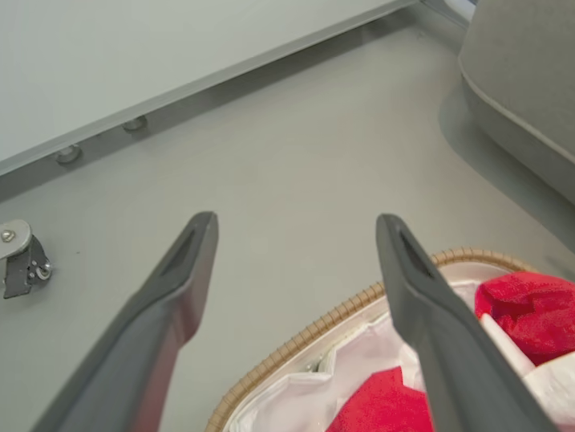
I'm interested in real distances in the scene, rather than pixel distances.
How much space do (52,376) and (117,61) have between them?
0.375 metres

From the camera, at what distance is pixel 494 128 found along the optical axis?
0.472 metres

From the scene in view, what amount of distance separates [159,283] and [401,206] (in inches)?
18.15

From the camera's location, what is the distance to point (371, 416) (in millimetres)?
296

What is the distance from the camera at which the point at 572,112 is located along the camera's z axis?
1.201ft

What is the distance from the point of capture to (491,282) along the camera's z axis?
30.3 cm

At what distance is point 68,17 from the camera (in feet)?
1.338

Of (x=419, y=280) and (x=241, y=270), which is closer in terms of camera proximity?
(x=419, y=280)

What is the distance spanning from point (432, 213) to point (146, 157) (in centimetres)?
41.9

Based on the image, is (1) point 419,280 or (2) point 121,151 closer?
(1) point 419,280

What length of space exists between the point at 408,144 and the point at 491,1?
21.1 centimetres

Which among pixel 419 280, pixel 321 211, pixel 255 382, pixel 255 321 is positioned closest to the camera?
pixel 419 280

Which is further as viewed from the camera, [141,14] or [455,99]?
[455,99]

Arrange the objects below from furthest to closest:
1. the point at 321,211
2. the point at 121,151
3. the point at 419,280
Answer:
the point at 121,151 > the point at 321,211 > the point at 419,280

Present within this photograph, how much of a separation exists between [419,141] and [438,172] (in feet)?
0.196

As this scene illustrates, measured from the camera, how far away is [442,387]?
0.067 m

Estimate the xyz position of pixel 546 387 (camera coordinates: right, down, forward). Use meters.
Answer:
(0.170, 0.112, 0.252)

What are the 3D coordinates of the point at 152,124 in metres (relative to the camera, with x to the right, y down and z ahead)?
(-0.218, -0.150, 0.623)

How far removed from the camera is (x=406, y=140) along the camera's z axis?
0.569 metres

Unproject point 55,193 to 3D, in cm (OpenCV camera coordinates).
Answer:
(-33.8, -3.4, 55.8)

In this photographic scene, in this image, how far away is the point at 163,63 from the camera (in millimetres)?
507

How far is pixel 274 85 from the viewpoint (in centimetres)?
65.3

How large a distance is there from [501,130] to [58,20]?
0.522m
